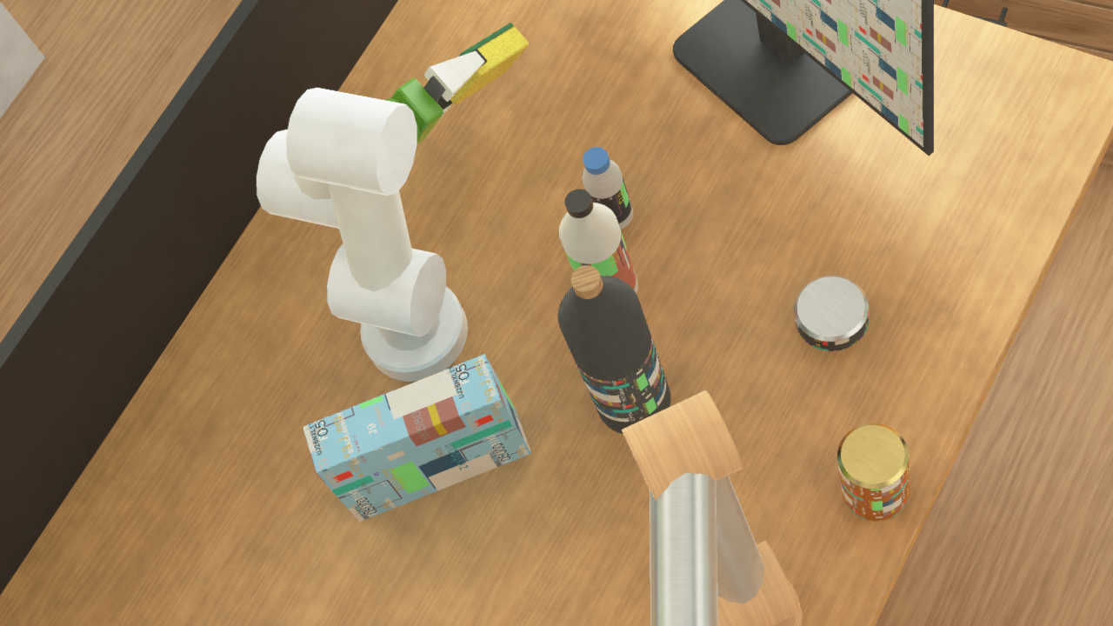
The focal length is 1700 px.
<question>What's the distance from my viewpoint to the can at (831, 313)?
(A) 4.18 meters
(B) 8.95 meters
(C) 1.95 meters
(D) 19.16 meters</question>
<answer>C</answer>
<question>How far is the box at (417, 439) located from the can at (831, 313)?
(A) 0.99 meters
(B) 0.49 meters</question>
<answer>B</answer>
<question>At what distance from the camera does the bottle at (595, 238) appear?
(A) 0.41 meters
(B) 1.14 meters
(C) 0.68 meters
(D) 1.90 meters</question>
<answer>D</answer>
